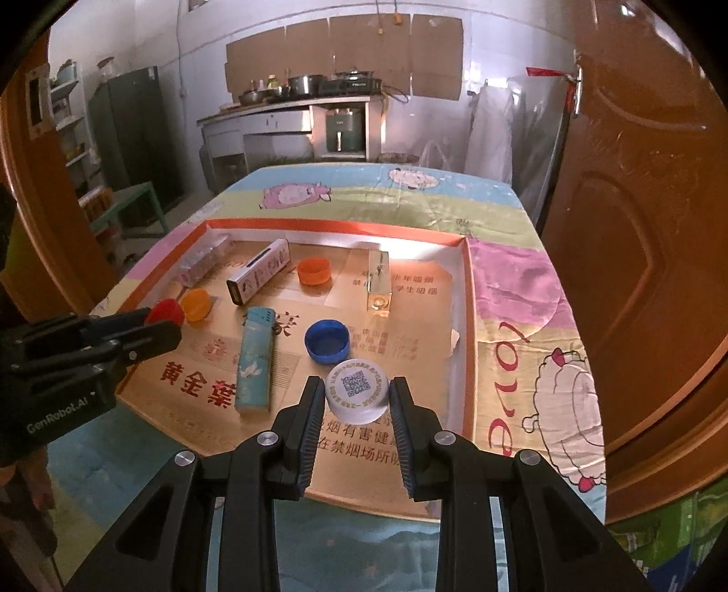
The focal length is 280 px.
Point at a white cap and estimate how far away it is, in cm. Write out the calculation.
Pixel: (357, 394)
Opposite edges: (354, 426), (359, 358)
Span in pixels = √((359 − 354)² + (426 − 358)²) = 68 px
Real span ≈ 3.1 cm
Depth = focal length × real span / span in pixels = 280 × 3.1 / 68 = 12.8 cm
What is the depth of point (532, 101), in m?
1.06
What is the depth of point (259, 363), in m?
0.17
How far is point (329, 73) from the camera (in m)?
1.43
